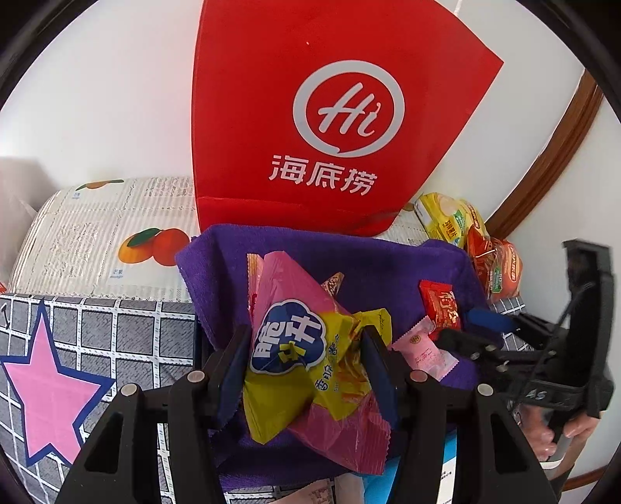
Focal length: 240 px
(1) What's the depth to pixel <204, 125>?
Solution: 13.7 cm.
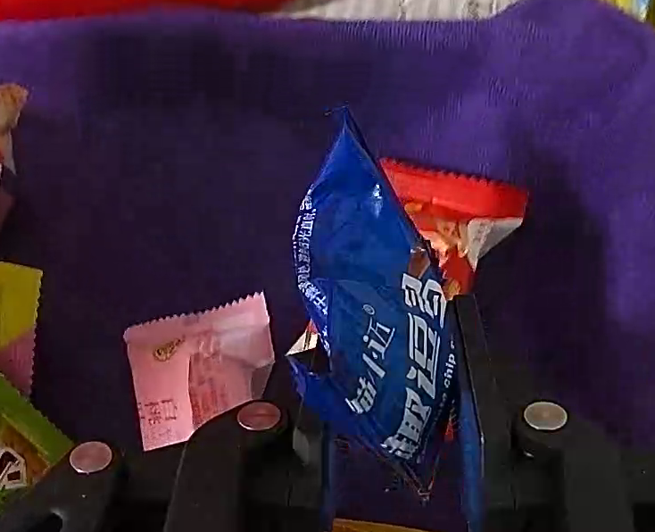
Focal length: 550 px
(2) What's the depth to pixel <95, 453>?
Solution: 7.7 cm.
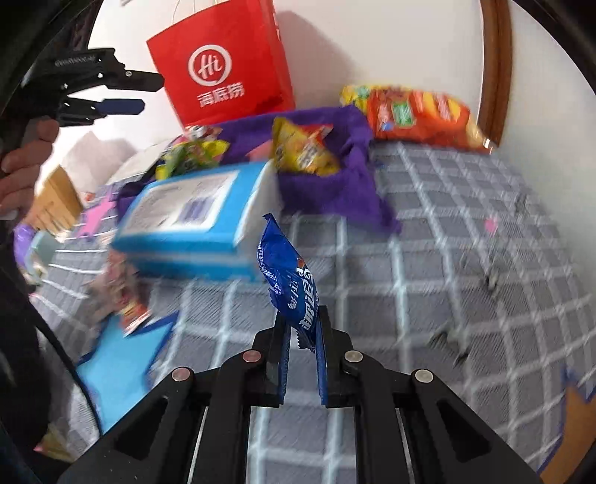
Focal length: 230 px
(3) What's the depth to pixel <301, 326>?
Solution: 9.5 cm.
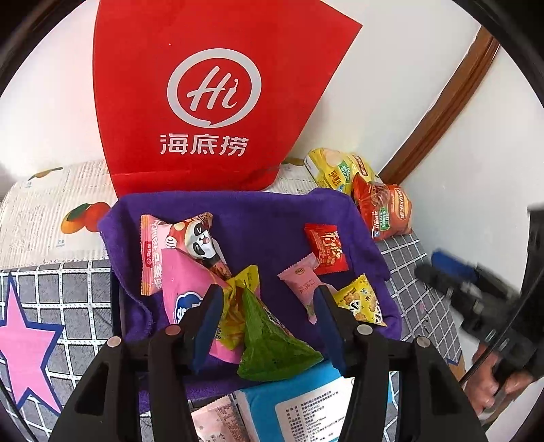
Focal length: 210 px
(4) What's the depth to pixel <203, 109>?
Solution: 16.1 cm.
